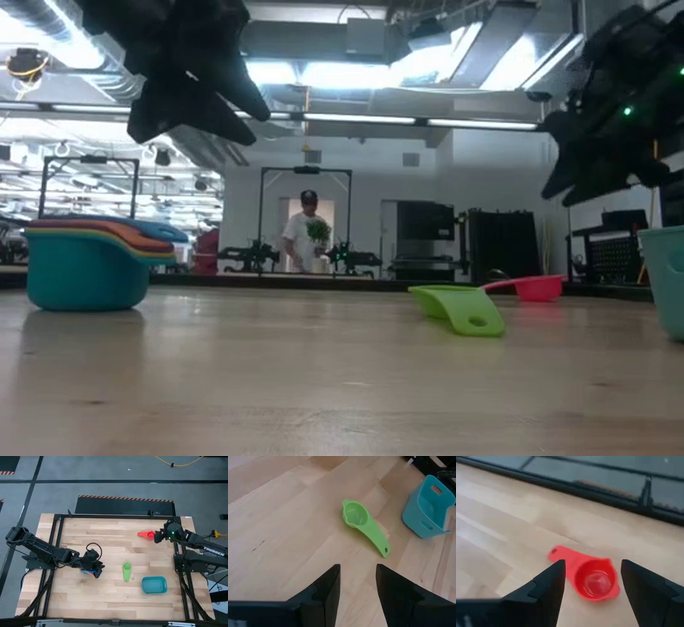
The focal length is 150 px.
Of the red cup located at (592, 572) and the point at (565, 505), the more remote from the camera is the point at (565, 505).
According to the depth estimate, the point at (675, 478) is 96.2 centimeters from the camera.
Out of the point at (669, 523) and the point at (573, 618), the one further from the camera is the point at (669, 523).
